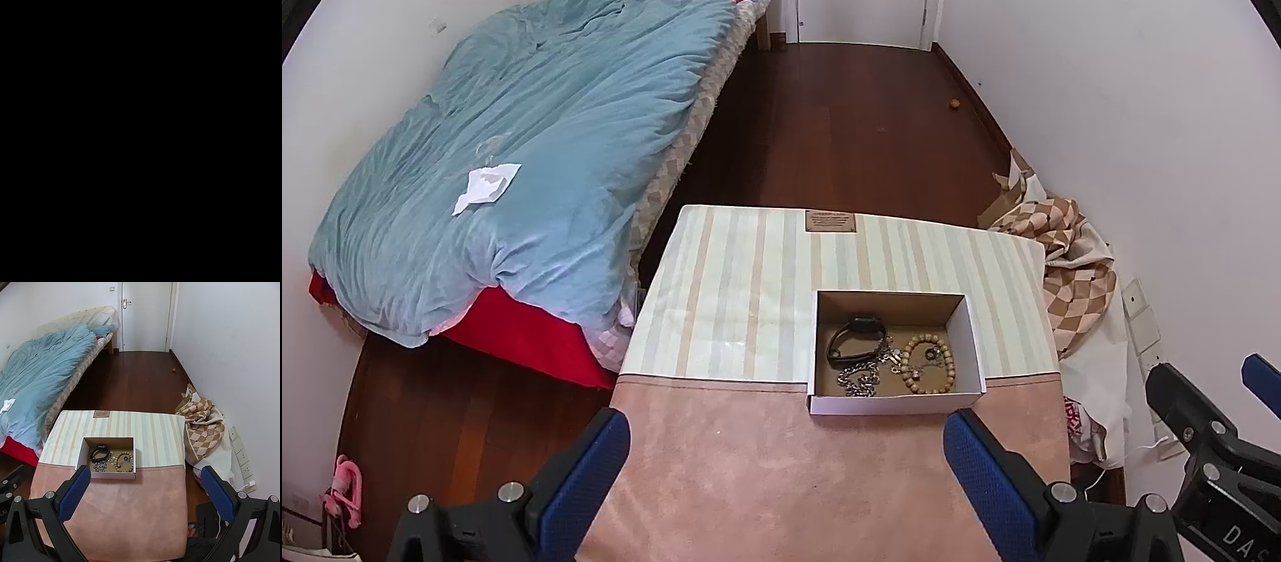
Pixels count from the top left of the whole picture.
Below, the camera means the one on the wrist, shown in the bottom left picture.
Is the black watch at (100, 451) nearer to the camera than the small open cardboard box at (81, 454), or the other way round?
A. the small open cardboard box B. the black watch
A. the small open cardboard box
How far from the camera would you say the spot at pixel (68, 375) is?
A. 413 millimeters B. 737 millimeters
B. 737 millimeters
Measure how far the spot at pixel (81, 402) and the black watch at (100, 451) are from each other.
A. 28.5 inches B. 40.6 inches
B. 40.6 inches
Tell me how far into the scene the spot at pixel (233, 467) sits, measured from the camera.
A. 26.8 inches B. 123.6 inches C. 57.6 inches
A. 26.8 inches
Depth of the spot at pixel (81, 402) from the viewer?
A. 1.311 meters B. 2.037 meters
A. 1.311 meters
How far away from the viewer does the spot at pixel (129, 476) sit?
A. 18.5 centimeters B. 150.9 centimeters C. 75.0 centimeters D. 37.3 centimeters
D. 37.3 centimeters
